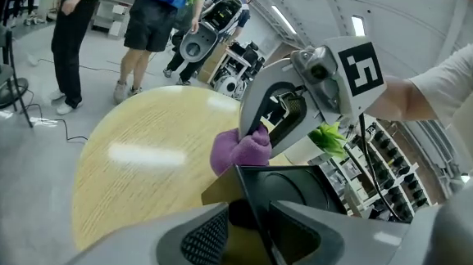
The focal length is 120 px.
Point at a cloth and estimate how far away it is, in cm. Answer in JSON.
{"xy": [239, 149], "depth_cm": 13.7}
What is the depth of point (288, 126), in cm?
16.6
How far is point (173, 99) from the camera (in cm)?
24.7
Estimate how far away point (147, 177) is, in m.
0.13
